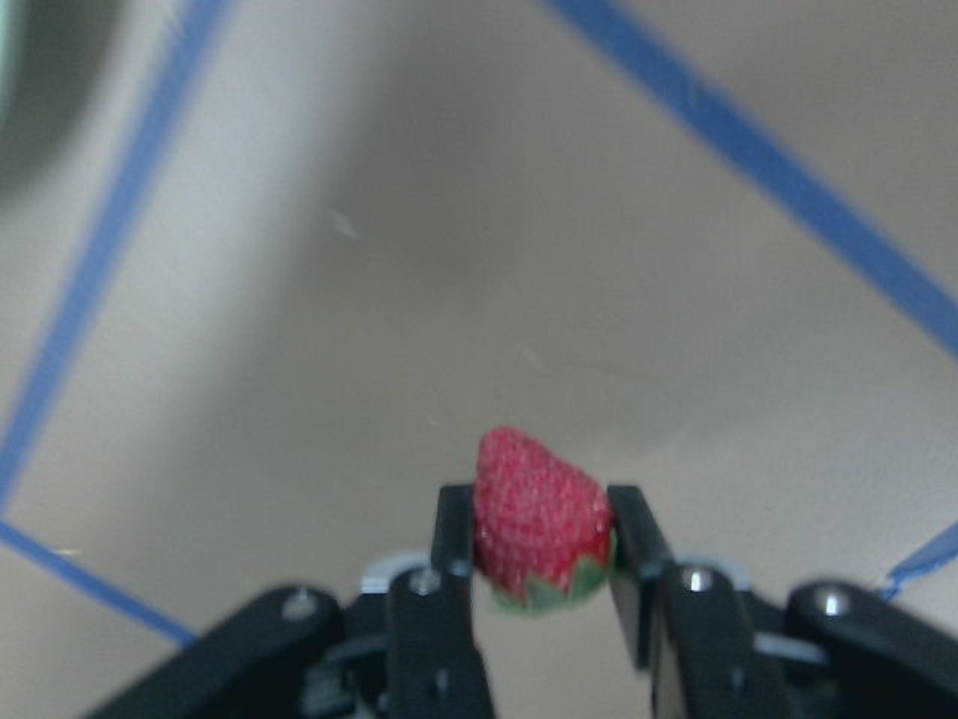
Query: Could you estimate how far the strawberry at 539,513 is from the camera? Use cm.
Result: 13.4
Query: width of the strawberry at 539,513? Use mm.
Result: 27
